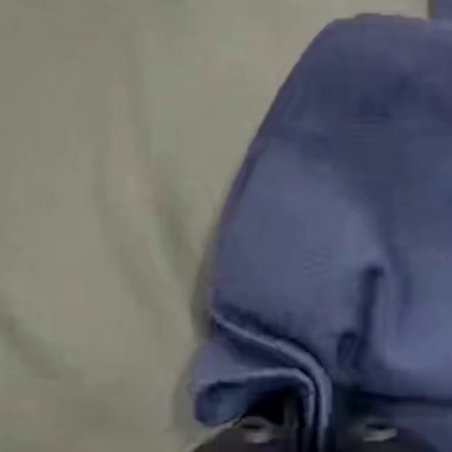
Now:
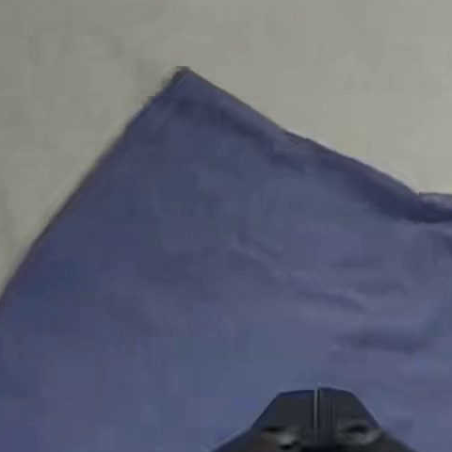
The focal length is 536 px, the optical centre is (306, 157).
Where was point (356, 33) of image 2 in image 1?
out of view
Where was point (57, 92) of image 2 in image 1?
out of view
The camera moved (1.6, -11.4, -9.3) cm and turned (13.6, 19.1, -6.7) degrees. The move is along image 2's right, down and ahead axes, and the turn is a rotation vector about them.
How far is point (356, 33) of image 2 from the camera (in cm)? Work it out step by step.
Match in image 1: out of view, so can't triangulate
Depth by eye ≈ 58.1 cm
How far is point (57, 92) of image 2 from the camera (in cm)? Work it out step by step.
Match in image 1: out of view, so can't triangulate
Depth by eye ≈ 35.2 cm
